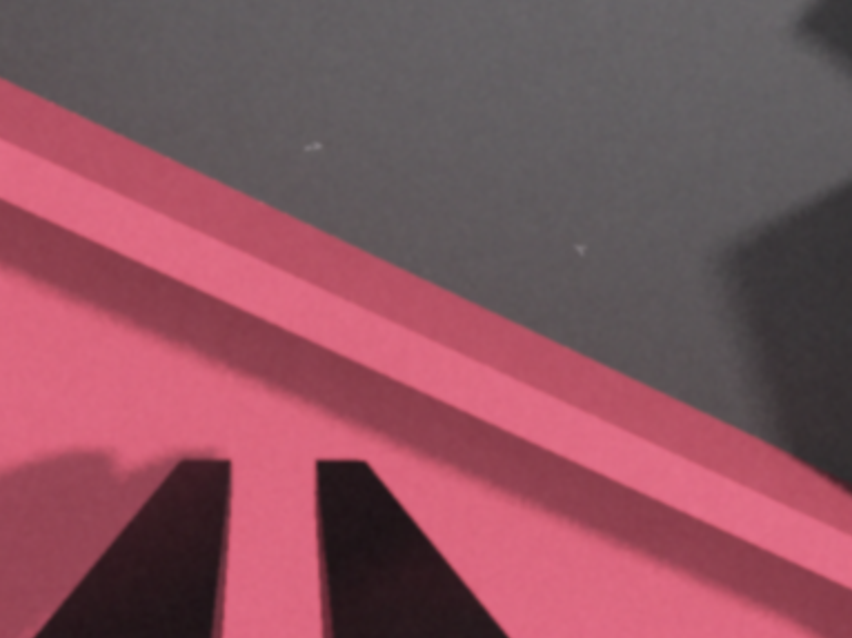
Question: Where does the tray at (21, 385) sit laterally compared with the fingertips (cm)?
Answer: Left: 3.5 centimeters

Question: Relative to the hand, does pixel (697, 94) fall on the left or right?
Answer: Right

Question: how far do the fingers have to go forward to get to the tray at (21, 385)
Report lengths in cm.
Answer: ~2.0 centimeters

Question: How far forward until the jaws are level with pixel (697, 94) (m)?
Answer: ~0.022 meters

